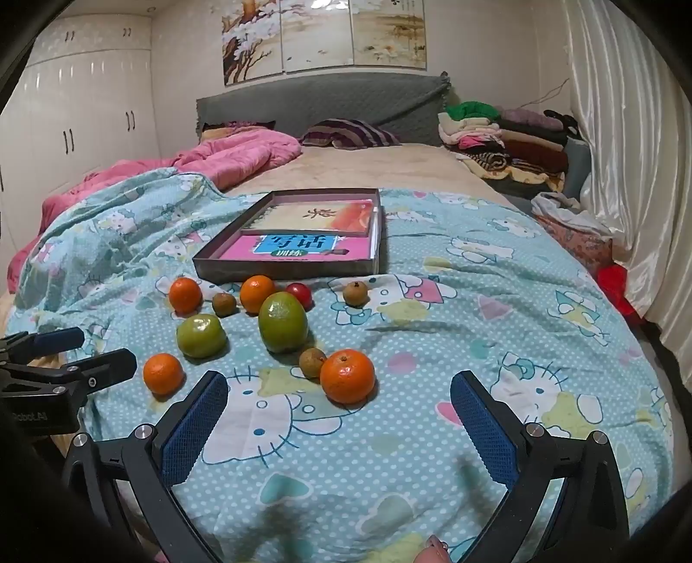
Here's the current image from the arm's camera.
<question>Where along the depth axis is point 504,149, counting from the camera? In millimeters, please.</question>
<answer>1241</answer>
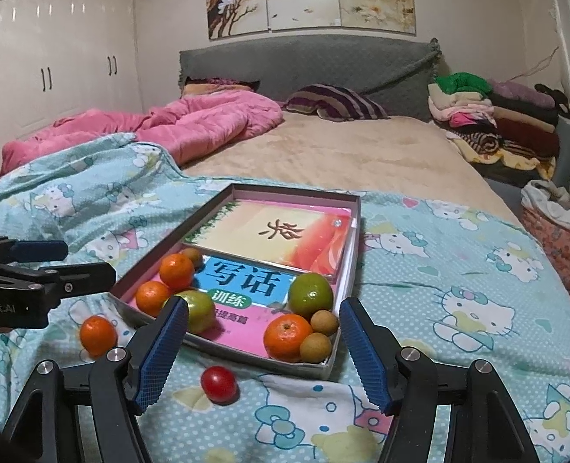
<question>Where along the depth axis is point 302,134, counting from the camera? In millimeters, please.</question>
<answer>1014</answer>
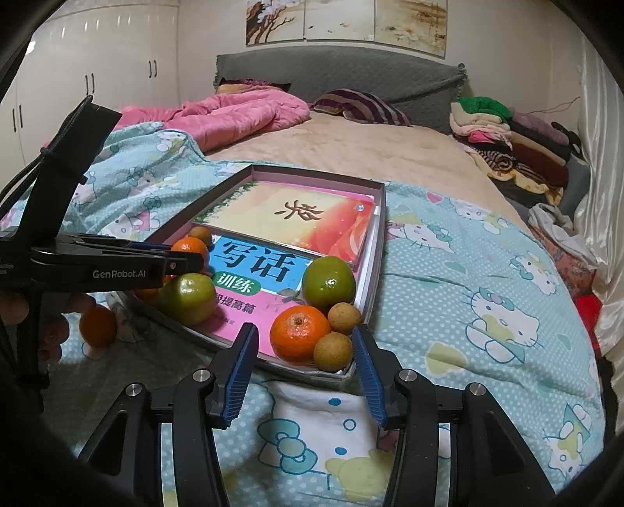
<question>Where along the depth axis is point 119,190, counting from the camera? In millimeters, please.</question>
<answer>332</answer>
